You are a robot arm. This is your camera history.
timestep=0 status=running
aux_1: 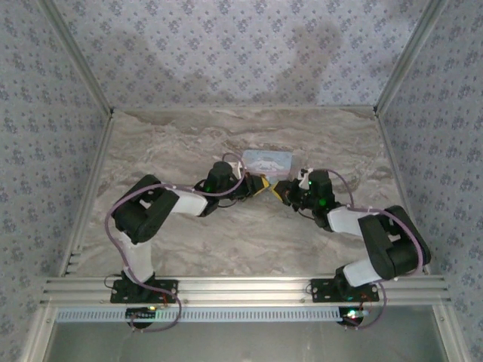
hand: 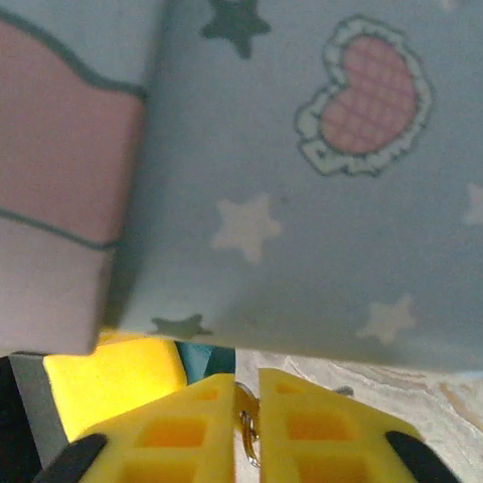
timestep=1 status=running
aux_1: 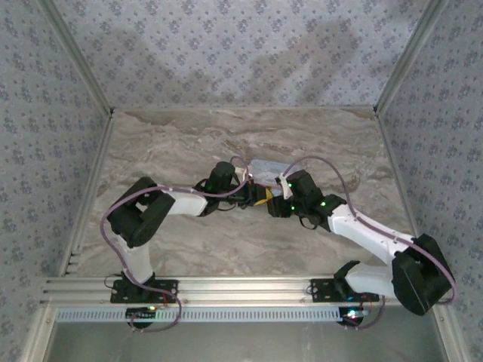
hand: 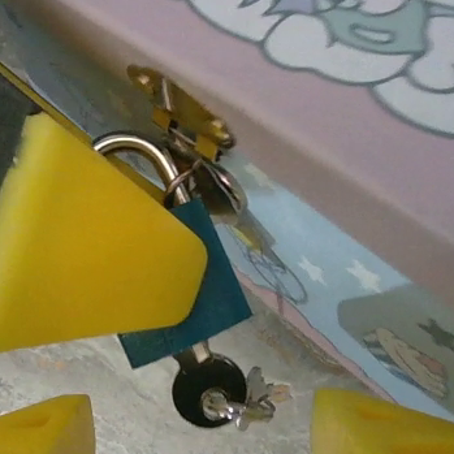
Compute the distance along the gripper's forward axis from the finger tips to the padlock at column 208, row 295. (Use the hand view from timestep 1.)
0.011m

